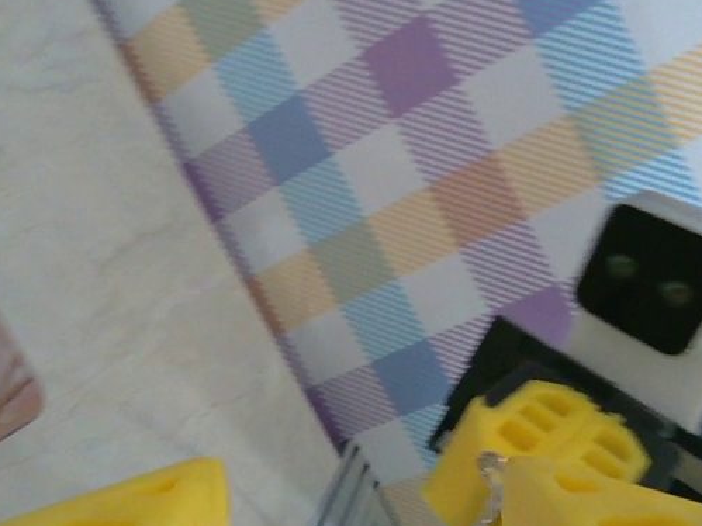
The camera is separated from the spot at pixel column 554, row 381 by 7.0 inches.
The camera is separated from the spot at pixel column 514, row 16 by 24.0 inches.
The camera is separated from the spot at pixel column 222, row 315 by 24.7 inches.
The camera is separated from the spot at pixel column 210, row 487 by 3.2 inches.
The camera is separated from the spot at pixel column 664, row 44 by 22.8 inches.
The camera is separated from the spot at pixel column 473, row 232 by 26.5 inches.
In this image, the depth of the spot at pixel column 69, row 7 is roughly 24.8 inches.
